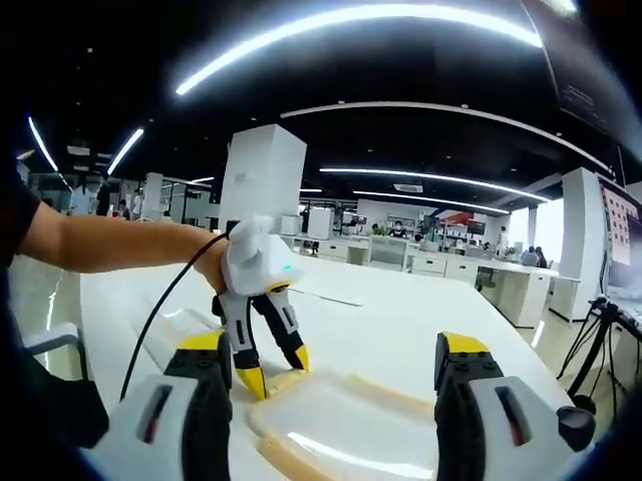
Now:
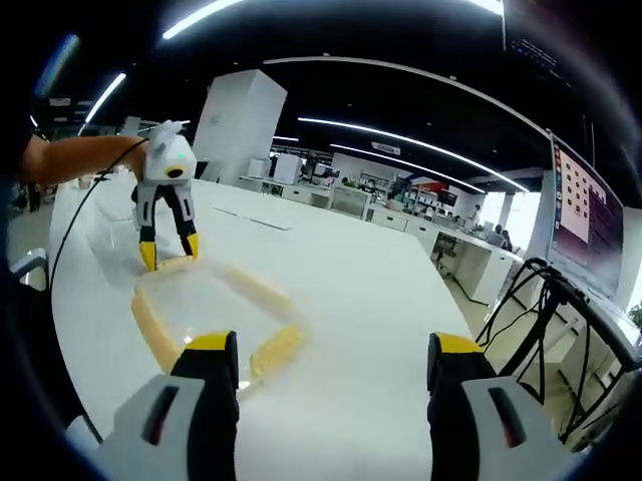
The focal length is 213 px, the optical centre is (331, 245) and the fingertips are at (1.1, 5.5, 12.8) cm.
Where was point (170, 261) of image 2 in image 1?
[279, 380]
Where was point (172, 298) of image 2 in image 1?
[308, 430]
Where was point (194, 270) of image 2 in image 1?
[308, 385]
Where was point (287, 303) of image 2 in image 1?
[427, 406]
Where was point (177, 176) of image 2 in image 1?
[281, 291]
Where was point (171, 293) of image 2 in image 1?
[301, 423]
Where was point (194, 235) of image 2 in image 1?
[301, 348]
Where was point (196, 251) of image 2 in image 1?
[306, 364]
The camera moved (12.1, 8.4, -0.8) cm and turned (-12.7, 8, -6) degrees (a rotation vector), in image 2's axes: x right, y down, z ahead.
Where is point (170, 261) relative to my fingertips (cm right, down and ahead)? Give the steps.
Same point in image 1: (279, 380)
Lens distortion: too large to triangulate
Estimated depth ≈ 23.3 cm
Right of the camera ≈ -22.7 cm
Down from the camera ≈ 2.2 cm
Offset = (right, down, depth) - fingertips = (-22.7, 2.2, 23.3) - (1.1, 5.5, 12.8) = (-23.8, -3.3, 10.5) cm
Would the fingertips close on that exact spot? no
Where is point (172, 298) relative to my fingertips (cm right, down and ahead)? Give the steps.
Same point in image 1: (308, 430)
Lens distortion: too large to triangulate
Estimated depth ≈ 18.9 cm
Right of the camera ≈ -18.6 cm
Down from the camera ≈ 6.1 cm
Offset = (right, down, depth) - fingertips = (-18.6, 6.1, 18.9) - (1.1, 5.5, 12.8) = (-19.7, 0.6, 6.1) cm
Would the fingertips close on that exact spot? no
